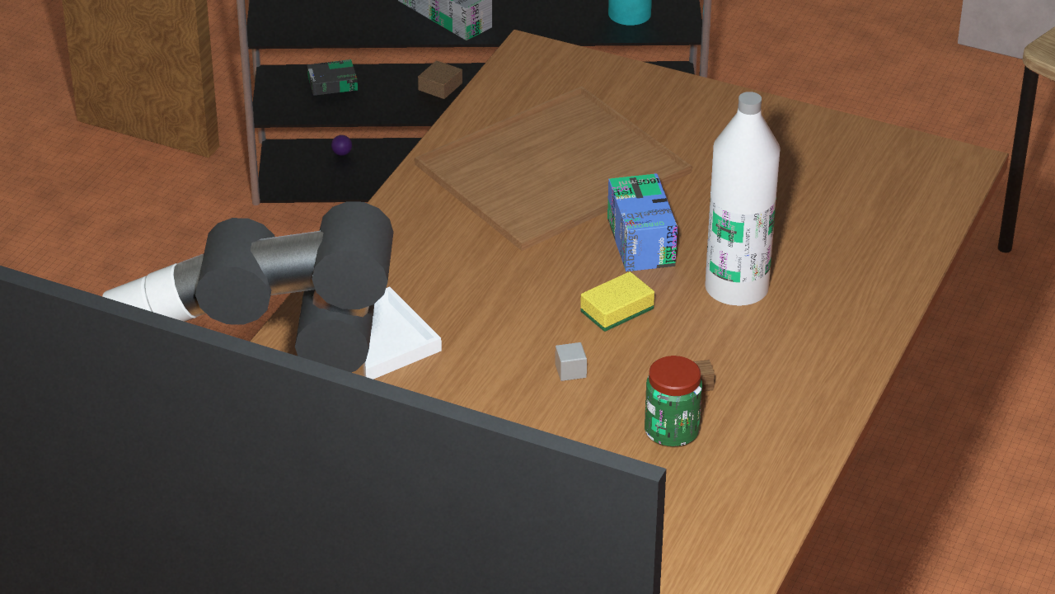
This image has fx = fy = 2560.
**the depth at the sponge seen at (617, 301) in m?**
Approximately 3.45 metres

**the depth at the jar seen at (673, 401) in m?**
Approximately 3.21 metres

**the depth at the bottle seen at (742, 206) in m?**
Approximately 3.39 metres

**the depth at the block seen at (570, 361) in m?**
Approximately 3.35 metres

